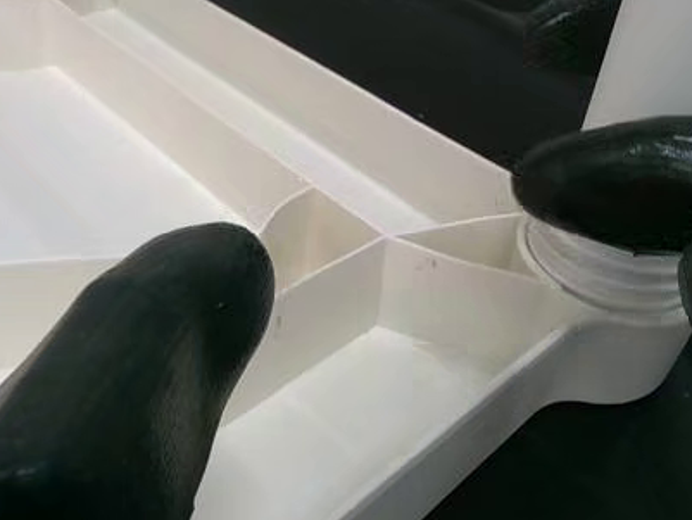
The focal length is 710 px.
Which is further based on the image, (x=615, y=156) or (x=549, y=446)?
(x=549, y=446)

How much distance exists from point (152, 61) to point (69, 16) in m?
0.039

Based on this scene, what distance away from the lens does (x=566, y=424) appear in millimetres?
207

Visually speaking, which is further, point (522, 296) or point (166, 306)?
point (522, 296)

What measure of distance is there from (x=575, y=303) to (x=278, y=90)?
0.550 feet

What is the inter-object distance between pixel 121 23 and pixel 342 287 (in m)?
0.236

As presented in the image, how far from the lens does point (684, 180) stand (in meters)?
0.127

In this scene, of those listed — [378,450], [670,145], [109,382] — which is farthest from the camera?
[378,450]

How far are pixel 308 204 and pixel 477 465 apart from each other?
0.093 m

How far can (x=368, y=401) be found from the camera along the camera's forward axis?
19.7 cm

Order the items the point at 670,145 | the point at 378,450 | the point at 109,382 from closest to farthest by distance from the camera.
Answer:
the point at 109,382, the point at 670,145, the point at 378,450

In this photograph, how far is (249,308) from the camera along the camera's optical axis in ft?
0.290

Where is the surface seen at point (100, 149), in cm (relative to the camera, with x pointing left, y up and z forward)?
(9.8, 4.5, 29.0)

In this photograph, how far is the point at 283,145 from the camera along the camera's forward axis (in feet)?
0.952

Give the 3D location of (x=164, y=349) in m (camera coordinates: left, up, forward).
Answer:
(0.017, -0.008, 0.070)

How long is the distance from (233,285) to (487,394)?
0.100m

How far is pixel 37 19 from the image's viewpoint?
328mm

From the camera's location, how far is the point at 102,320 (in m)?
0.072

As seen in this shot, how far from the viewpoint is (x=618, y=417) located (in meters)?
0.209

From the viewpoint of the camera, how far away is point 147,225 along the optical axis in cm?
25.6

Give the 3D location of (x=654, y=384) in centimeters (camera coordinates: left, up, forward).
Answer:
(-9.3, -3.8, 20.6)

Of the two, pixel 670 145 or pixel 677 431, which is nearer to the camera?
pixel 670 145

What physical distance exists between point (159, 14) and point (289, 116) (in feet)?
0.322
